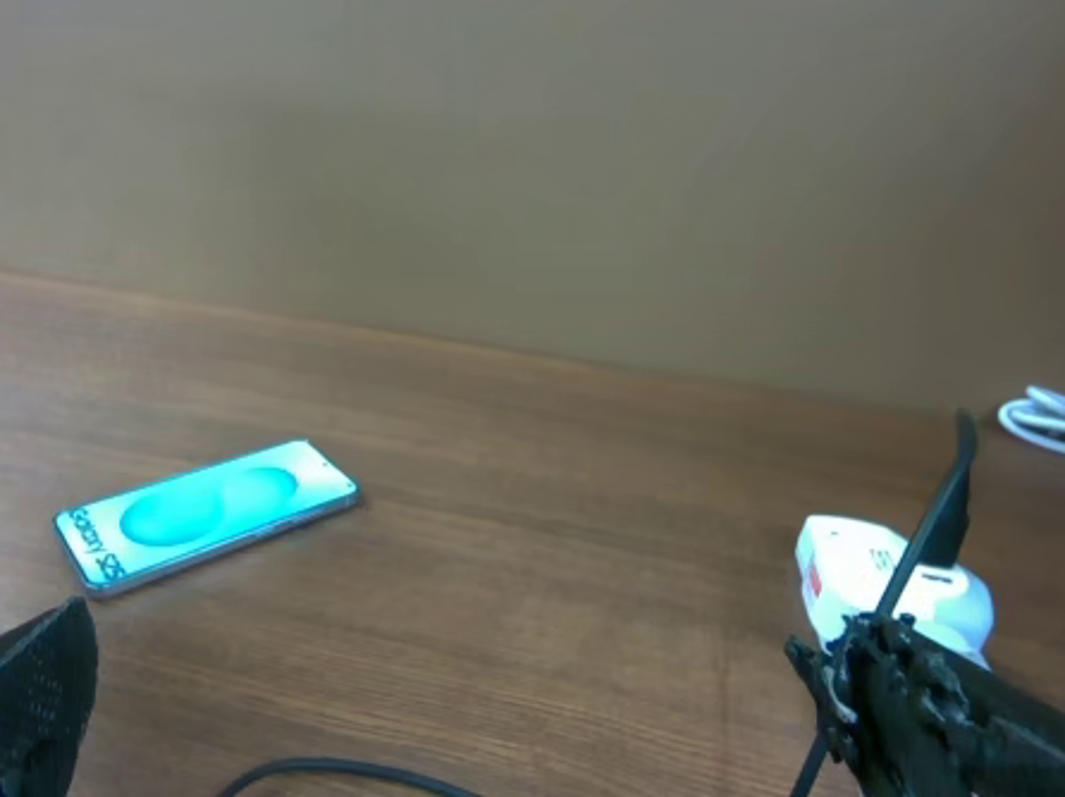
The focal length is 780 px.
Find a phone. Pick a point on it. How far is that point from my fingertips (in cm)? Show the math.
Where the fingertips would meet: at (468, 649), depth ~ 9.5 cm
Phone: at (134, 535), depth ~ 37.8 cm
Forward = object depth - fingertip depth = 37.8 - 9.5 = 28.3 cm
Right of the fingertips ~ -16.4 cm
Down from the fingertips ~ 4.9 cm
Total distance = sqrt(forward**2 + right**2 + down**2) = sqrt(28.3**2 + (-16.4)**2 + 4.9**2) = 33.1 cm
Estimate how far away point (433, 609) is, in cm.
36.0
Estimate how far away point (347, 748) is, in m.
0.29
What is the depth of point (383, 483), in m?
0.45
